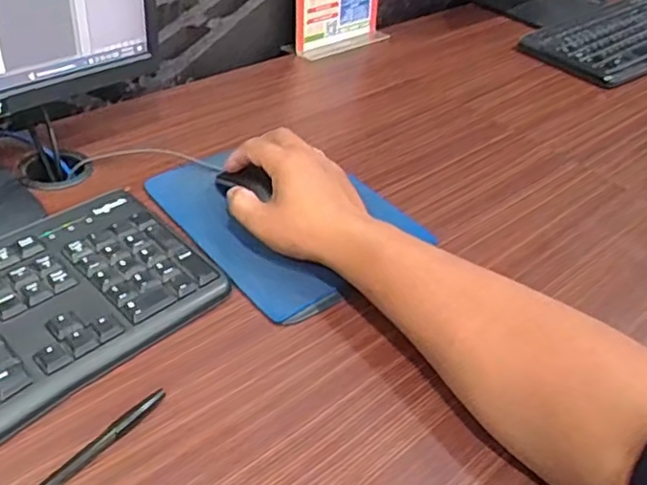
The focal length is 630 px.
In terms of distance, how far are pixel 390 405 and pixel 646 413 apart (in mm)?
151

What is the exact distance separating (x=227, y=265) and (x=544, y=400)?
25.4 centimetres

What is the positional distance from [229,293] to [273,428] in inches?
4.60

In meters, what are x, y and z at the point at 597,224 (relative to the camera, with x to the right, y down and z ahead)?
(0.274, -0.018, 0.637)

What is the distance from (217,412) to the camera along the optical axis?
0.394 metres

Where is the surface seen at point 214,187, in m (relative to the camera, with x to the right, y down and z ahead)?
(-0.098, -0.049, 0.563)

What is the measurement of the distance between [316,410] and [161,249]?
6.79 inches

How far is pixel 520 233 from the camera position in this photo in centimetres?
56.6

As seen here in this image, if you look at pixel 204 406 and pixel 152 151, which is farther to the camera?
pixel 152 151

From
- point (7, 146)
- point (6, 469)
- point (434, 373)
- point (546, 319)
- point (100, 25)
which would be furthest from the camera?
point (7, 146)

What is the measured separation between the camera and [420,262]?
0.432 meters

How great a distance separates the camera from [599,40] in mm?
924

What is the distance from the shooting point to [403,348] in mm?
453

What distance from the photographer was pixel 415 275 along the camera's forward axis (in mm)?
427

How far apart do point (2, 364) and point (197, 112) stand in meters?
0.372

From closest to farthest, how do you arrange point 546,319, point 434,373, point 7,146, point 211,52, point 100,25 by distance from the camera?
1. point 546,319
2. point 434,373
3. point 100,25
4. point 7,146
5. point 211,52

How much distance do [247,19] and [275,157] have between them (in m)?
0.347

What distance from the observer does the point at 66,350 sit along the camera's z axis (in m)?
0.398

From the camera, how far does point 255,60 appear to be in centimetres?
80.3

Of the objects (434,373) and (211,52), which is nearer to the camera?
(434,373)

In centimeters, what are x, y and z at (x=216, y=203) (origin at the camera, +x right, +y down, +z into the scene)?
(-9.4, -3.4, 54.9)

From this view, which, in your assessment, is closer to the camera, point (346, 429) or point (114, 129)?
point (346, 429)

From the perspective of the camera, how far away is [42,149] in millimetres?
580
